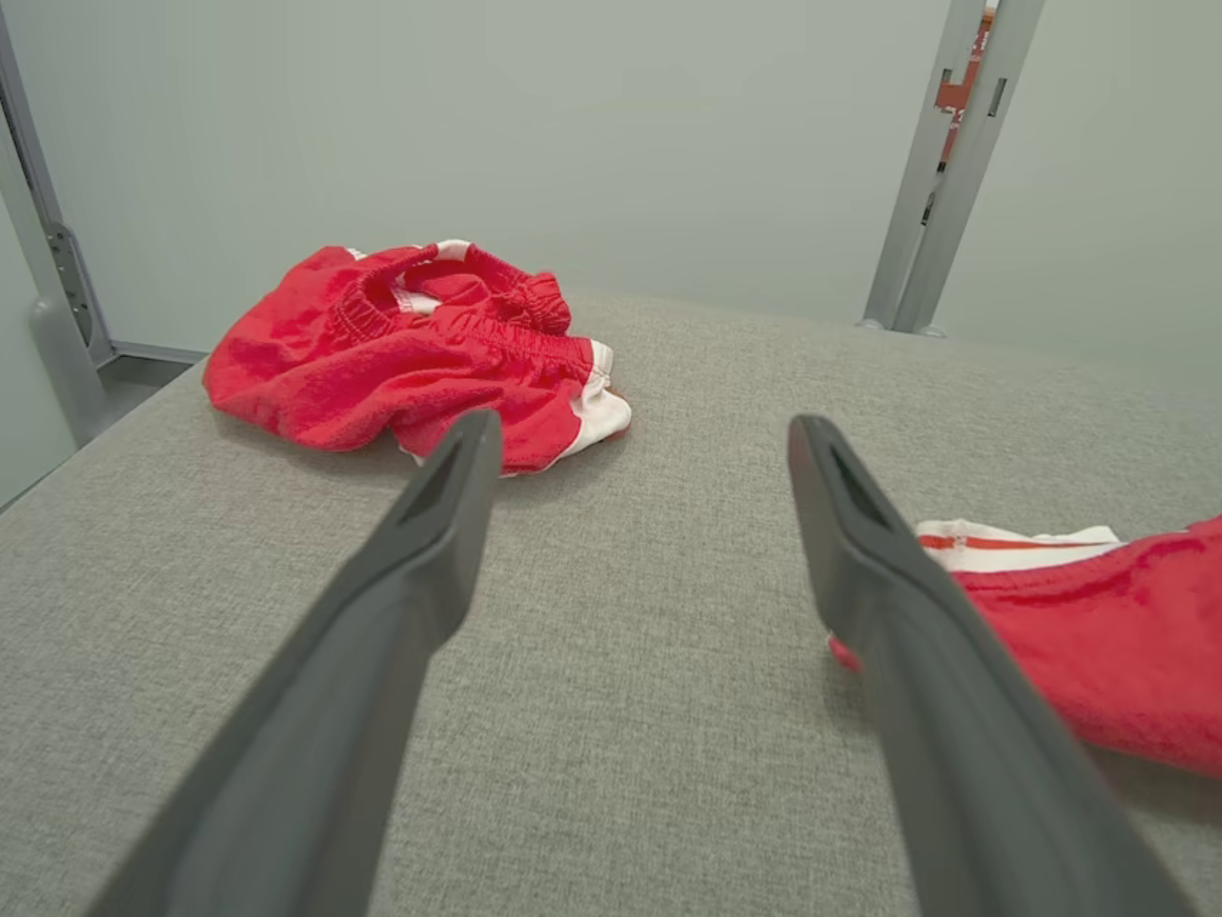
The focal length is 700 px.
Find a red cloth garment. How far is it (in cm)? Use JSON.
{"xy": [403, 337], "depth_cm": 28.6}
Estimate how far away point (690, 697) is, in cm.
21.6
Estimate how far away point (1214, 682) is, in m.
0.18
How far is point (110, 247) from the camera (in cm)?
83.9
